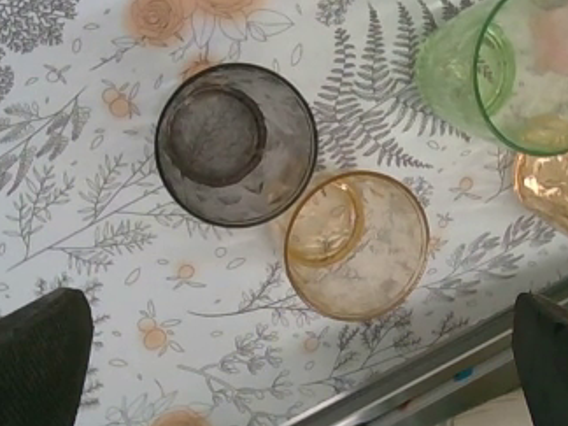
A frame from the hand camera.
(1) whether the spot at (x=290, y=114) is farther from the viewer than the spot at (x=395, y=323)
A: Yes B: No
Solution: B
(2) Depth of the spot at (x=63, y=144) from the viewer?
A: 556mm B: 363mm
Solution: B
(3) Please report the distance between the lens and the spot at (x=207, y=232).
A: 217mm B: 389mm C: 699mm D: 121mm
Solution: B
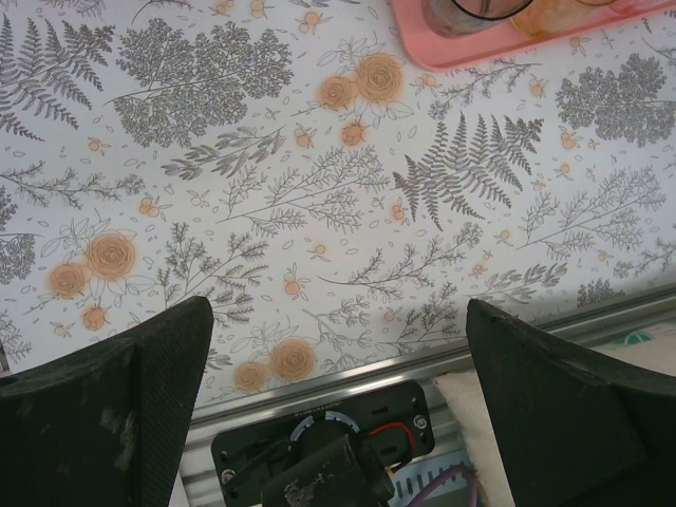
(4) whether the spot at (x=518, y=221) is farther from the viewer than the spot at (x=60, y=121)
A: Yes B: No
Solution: A
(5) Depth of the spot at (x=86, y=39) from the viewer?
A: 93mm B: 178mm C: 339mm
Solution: C
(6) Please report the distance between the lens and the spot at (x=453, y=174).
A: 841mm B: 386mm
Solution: B
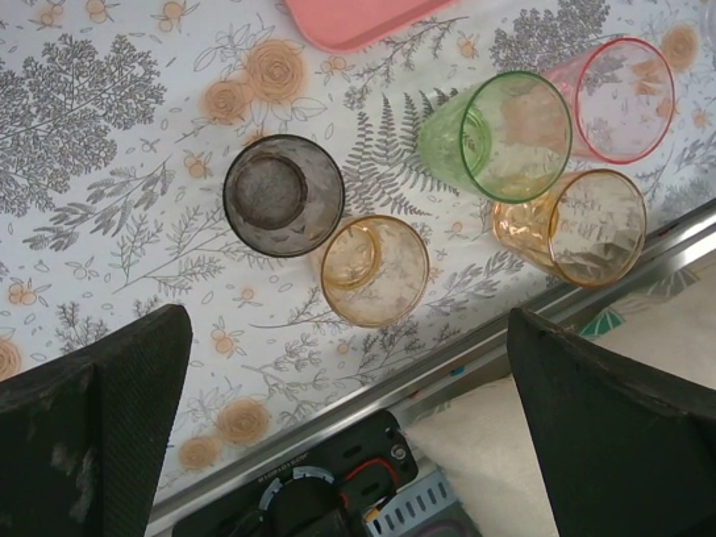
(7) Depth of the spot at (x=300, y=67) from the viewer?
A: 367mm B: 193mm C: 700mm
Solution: A
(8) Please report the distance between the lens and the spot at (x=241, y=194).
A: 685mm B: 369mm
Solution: B
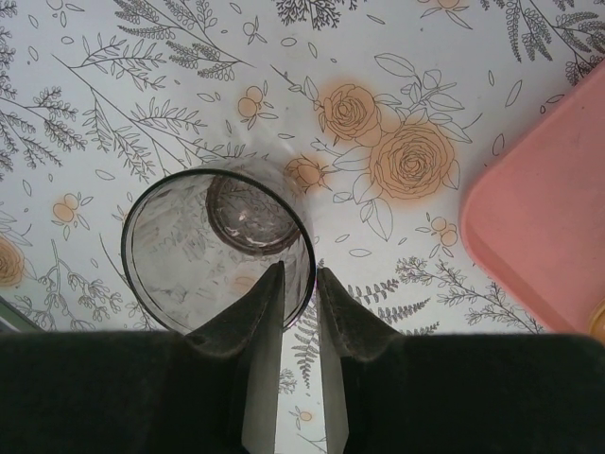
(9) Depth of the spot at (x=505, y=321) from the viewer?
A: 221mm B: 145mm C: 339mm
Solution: A
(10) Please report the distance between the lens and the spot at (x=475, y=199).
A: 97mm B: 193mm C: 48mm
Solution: B
